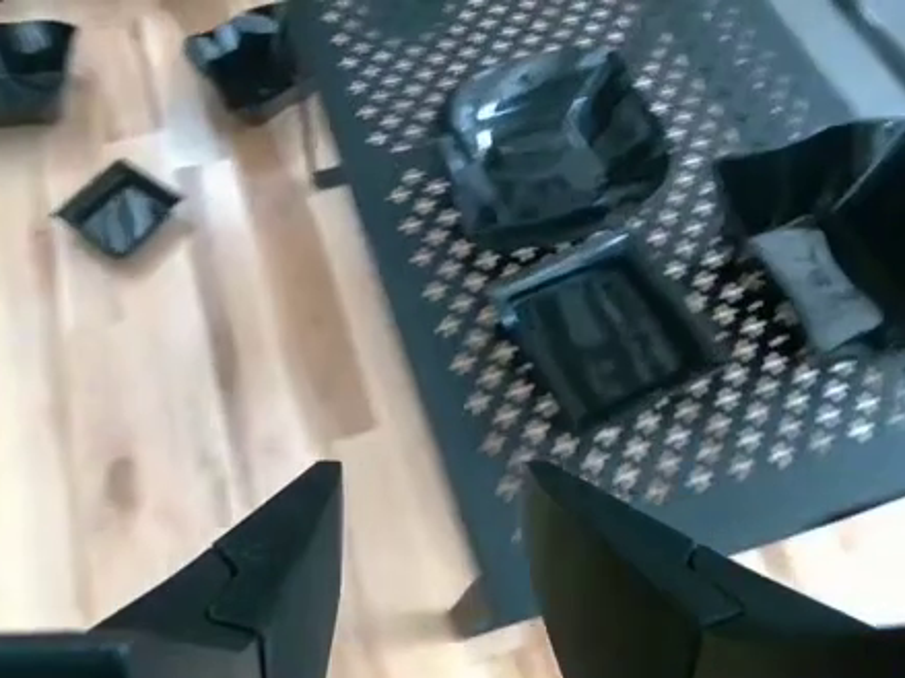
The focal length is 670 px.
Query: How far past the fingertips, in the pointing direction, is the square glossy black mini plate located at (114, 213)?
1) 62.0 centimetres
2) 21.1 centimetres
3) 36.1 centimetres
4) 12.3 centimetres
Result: 3
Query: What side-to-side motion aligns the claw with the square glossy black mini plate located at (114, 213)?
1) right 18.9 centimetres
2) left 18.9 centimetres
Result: 2
